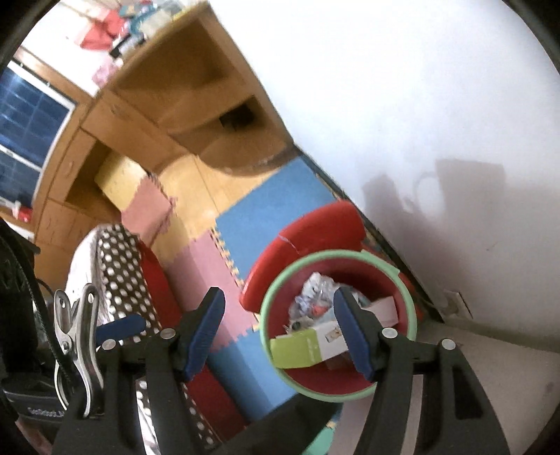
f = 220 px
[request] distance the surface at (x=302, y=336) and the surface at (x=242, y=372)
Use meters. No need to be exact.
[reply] 0.67 m
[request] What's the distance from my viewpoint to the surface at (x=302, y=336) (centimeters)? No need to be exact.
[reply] 28 cm
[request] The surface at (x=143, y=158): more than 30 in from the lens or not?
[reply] Yes
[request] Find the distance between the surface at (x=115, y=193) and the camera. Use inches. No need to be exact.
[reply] 56 in
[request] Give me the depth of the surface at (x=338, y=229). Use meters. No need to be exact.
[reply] 0.39 m
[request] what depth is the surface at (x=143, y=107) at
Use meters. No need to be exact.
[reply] 0.65 m
